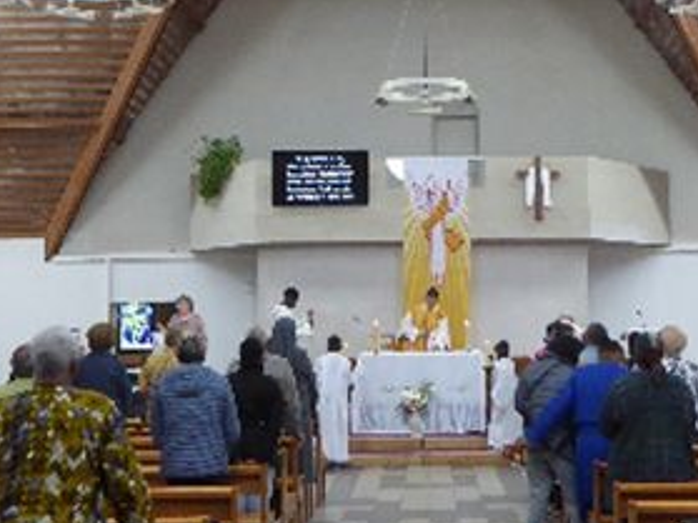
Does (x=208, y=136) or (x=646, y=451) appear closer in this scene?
(x=646, y=451)

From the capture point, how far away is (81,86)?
54.7 ft

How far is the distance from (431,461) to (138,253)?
590cm

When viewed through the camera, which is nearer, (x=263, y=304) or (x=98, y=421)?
(x=98, y=421)

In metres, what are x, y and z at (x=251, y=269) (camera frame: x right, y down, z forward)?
(-1.37, 0.10, 18.20)

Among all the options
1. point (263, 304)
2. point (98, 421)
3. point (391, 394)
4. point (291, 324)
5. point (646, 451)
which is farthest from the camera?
point (263, 304)

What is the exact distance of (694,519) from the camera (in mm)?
5343

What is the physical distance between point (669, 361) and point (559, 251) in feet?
29.7

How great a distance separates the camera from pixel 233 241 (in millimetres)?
17197

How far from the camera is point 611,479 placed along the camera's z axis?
693cm

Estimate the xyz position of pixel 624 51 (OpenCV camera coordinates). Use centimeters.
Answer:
(396, -302, 1813)

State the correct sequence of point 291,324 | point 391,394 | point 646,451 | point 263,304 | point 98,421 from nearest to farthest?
1. point 98,421
2. point 646,451
3. point 291,324
4. point 391,394
5. point 263,304

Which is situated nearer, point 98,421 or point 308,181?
point 98,421

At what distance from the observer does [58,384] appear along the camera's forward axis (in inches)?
153

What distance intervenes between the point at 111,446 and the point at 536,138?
1488 cm

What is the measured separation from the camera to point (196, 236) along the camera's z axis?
17788 millimetres

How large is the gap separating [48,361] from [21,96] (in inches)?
536

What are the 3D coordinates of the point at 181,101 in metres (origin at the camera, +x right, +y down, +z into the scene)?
(-2.38, -2.29, 18.32)

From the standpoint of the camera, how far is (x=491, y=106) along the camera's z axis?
18.2 metres

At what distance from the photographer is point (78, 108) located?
55.7 feet

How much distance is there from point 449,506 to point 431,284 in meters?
6.20

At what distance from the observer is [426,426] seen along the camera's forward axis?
47.3 ft

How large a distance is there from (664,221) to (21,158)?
8927 millimetres
